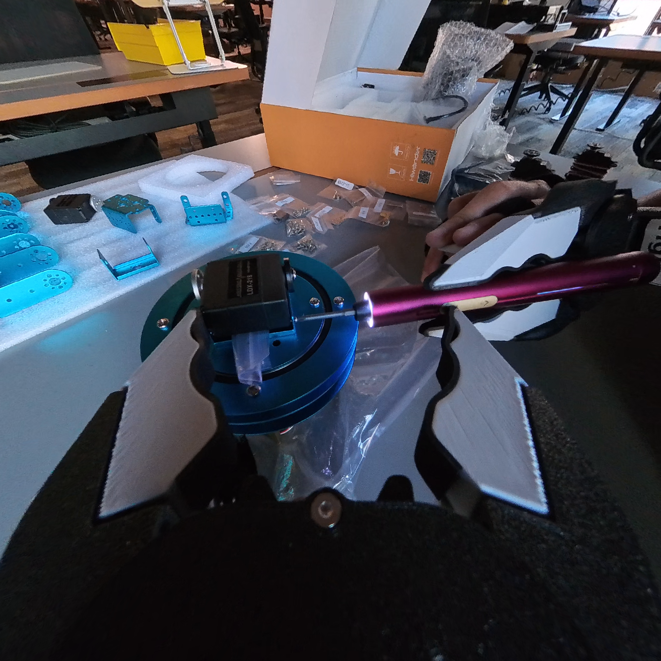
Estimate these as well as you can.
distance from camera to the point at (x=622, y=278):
15 cm
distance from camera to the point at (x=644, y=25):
353 cm
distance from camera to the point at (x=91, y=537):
5 cm
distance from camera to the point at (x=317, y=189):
42 cm
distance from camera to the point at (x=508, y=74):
402 cm
